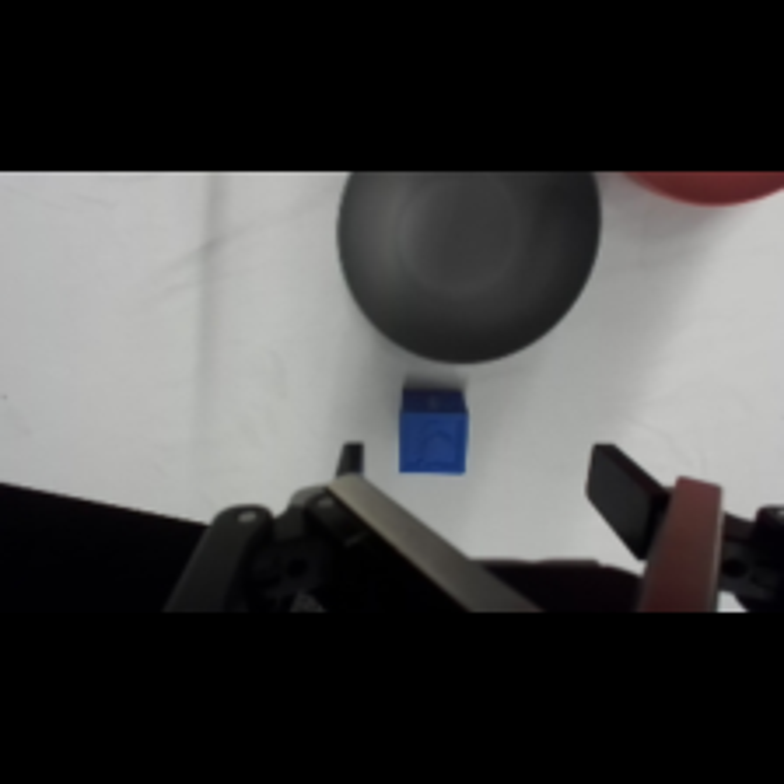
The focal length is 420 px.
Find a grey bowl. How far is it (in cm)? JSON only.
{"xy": [470, 264], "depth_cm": 34.5}
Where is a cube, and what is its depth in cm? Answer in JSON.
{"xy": [432, 432], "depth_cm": 35.1}
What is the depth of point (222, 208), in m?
0.34
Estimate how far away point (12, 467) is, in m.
0.44
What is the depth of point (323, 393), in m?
0.40
